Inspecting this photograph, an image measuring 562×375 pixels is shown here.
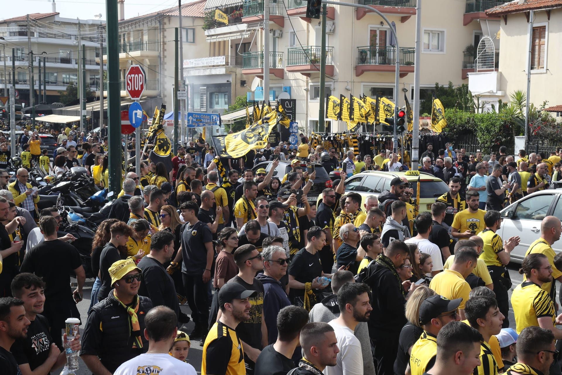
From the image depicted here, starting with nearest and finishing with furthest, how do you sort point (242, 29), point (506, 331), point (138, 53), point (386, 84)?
point (506, 331)
point (386, 84)
point (242, 29)
point (138, 53)

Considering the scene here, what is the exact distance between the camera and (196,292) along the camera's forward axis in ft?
25.6

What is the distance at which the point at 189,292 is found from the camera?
7988mm

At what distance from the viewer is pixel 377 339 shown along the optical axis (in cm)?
570

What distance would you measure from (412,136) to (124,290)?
15940mm

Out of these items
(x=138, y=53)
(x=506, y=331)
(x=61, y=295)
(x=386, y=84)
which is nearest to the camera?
(x=506, y=331)

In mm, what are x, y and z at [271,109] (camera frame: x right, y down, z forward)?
(-403, -3216, 24891)

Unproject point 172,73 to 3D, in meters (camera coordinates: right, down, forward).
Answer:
(-10.84, -11.42, 60.72)

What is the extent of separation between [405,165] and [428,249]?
38.1 feet

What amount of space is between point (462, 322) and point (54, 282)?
441cm

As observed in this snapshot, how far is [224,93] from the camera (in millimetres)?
50000

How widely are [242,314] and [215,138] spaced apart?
1458cm

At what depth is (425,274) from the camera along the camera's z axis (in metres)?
6.77

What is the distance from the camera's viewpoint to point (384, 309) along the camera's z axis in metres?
5.71

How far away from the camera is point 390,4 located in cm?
3700

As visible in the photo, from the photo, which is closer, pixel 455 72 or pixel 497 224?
pixel 497 224

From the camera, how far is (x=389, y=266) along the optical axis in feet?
19.1

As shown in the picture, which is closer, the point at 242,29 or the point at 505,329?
the point at 505,329

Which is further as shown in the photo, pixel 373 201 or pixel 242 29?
pixel 242 29

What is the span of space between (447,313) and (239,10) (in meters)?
46.8

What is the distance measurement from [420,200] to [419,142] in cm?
1138

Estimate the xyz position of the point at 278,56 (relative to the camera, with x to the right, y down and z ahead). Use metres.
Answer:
(-0.15, -8.86, 41.00)

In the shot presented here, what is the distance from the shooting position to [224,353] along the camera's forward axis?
14.0ft
